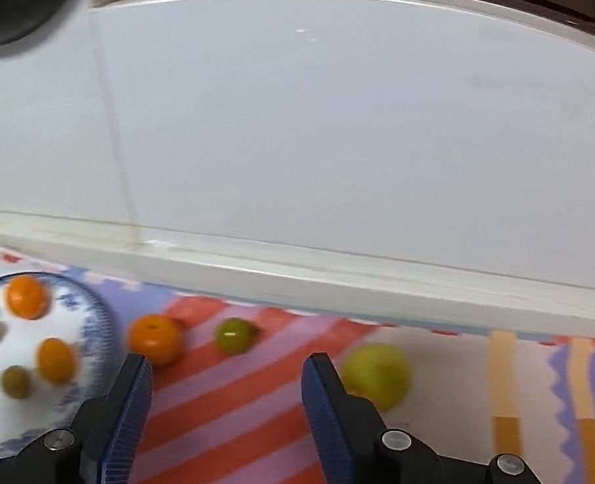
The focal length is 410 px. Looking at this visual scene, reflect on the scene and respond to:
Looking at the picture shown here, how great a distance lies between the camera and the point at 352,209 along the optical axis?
0.288 metres

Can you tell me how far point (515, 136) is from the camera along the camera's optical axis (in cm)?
23.2

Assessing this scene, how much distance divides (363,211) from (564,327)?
0.214m

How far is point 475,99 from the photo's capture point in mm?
223

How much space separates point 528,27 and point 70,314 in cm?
41.2

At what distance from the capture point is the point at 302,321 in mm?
324

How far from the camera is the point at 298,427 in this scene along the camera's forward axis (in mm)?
259

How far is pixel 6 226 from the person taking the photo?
35.7cm

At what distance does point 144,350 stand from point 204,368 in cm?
4.8

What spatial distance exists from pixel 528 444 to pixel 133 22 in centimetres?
40.9

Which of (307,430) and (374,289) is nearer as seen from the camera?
(307,430)

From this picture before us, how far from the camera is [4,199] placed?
342mm

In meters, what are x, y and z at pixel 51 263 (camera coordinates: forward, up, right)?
(0.356, -0.020, -0.247)

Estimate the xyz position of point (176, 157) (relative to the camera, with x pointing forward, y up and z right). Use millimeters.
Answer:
(284, 63, -88)

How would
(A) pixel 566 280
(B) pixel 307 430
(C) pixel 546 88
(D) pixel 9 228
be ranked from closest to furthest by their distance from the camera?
(C) pixel 546 88
(B) pixel 307 430
(A) pixel 566 280
(D) pixel 9 228

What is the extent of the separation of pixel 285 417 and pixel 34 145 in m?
0.307

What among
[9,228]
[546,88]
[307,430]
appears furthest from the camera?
[9,228]

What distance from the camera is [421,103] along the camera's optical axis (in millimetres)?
233

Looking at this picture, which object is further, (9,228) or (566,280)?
(9,228)

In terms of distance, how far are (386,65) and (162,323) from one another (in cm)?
23.6

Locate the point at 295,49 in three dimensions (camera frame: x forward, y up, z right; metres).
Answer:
(0.225, 0.115, 0.002)

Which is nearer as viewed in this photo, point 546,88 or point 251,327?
point 546,88

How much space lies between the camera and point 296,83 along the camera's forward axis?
0.238 meters
